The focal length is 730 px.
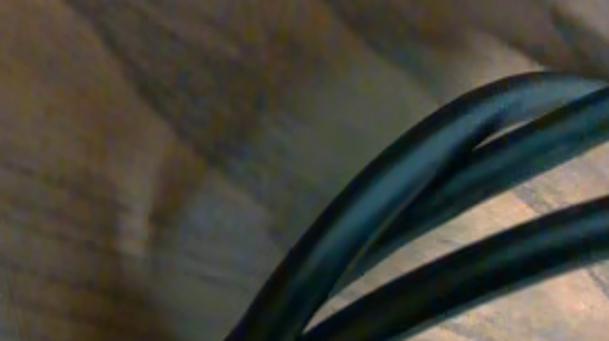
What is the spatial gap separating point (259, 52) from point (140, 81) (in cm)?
1.2

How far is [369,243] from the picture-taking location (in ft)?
0.268

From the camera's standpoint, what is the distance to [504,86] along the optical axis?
0.084m

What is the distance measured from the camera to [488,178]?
0.281 feet

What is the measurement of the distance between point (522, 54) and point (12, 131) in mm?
55

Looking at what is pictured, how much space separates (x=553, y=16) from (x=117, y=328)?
0.058 m

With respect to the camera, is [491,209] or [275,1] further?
[491,209]

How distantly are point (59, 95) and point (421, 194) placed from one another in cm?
4.2

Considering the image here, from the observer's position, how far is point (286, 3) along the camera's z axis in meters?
0.068

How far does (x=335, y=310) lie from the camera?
92 millimetres

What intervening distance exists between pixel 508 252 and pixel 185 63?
1.56 inches

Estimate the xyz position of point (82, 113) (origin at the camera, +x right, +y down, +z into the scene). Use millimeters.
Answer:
(-20, -5, 64)

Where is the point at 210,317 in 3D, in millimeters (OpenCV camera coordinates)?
(-11, 18, 86)

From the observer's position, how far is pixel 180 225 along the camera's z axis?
7.6 centimetres

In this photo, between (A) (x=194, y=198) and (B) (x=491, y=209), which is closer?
(A) (x=194, y=198)

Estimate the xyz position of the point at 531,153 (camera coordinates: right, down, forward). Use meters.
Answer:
(0.024, -0.002, 0.085)

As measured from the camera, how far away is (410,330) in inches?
3.34

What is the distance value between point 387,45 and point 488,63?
0.014 meters

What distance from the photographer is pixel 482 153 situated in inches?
3.37

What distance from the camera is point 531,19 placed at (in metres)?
0.084
